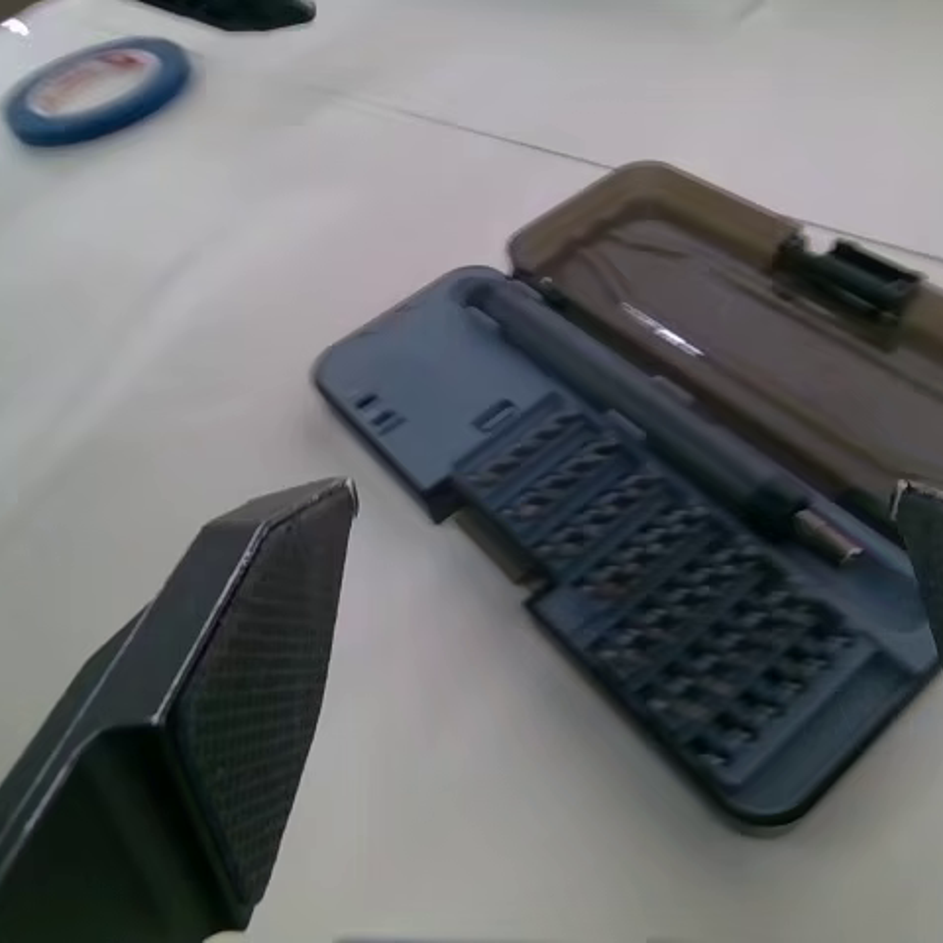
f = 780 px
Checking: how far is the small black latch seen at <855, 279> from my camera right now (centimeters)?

Its depth is about 26.1 centimeters.

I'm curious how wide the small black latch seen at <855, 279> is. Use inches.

Around 0.8 inches across.

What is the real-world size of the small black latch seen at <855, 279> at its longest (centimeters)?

Around 4.8 centimeters long.

